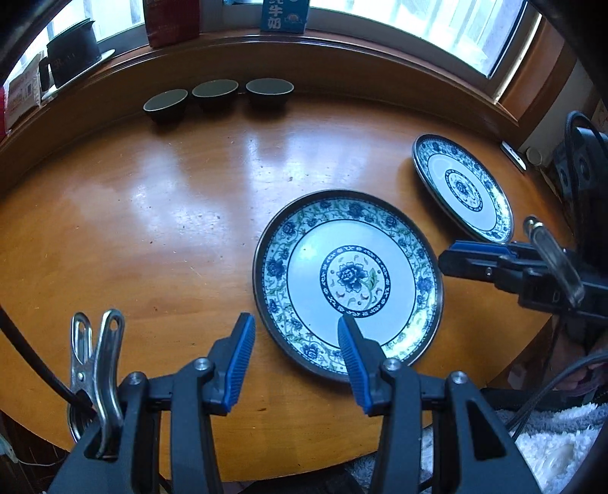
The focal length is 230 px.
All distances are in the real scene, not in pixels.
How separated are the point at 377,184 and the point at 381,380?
0.629 ft

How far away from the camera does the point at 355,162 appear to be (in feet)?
0.739

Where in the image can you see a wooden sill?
(342, 49)

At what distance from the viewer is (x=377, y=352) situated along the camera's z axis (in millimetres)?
87

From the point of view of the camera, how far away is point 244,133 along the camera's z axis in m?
0.219

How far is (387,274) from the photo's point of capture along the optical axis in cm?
17.4

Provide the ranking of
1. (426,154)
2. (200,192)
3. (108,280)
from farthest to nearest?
1. (426,154)
2. (200,192)
3. (108,280)

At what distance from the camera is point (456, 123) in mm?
347

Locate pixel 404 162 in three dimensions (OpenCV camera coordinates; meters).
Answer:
(0.127, -0.115, 0.243)

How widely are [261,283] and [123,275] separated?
0.366 ft

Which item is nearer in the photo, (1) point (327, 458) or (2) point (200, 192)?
(1) point (327, 458)

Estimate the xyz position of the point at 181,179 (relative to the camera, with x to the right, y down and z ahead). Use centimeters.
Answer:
(-10.6, -7.2, 18.5)

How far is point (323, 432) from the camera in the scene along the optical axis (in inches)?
4.90

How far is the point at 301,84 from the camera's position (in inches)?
10.37

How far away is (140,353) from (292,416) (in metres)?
0.113

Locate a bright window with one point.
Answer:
(436, 22)

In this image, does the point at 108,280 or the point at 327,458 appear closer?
the point at 327,458

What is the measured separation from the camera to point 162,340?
0.442ft

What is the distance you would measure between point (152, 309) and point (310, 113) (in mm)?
273
